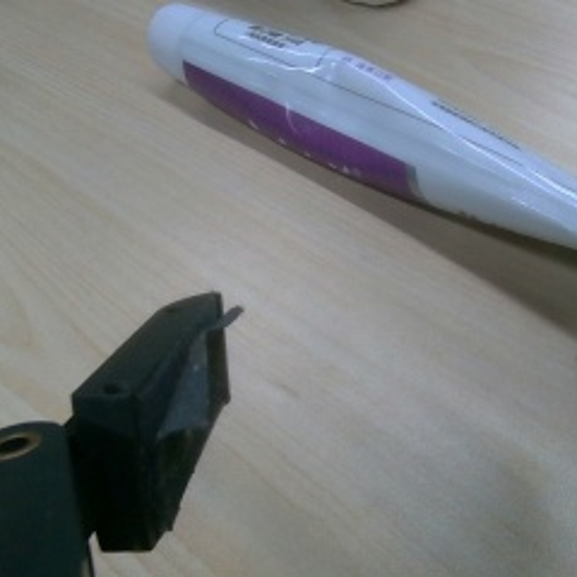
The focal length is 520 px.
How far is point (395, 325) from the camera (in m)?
0.15
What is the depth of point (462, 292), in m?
0.16
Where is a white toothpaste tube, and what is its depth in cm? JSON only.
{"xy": [335, 106], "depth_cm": 16.9}
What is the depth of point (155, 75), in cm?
22.2
